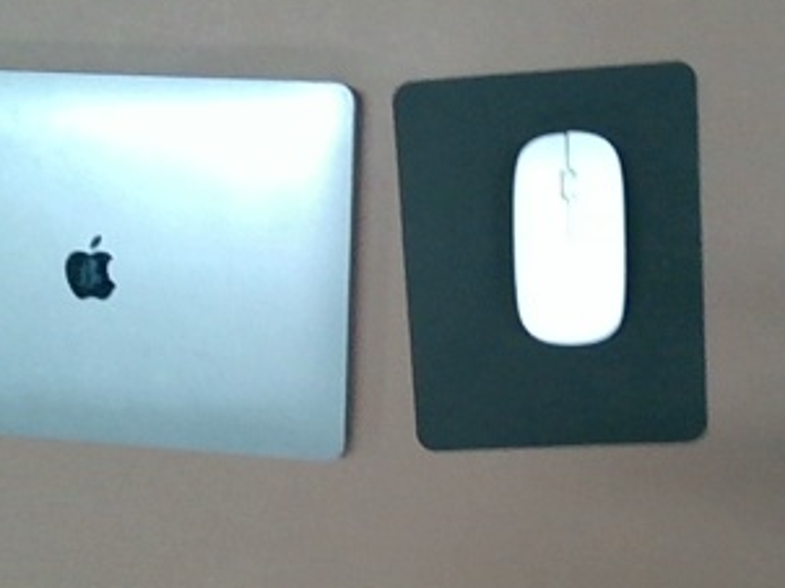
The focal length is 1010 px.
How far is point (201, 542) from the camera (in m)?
0.60
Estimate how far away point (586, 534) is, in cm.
57.9
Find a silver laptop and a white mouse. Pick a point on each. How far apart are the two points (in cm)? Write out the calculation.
Silver laptop: pixel (87, 256), depth ≈ 57.4 cm
White mouse: pixel (567, 178), depth ≈ 53.0 cm
Difference across the image ≈ 27.2 cm
Depth difference = 57.4 − 53.0 = 4.4 cm
Total distance = √(difference across the image² + depth difference²) = √(27.2² + 4.4²) = 27.6 cm
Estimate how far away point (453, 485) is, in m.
0.58
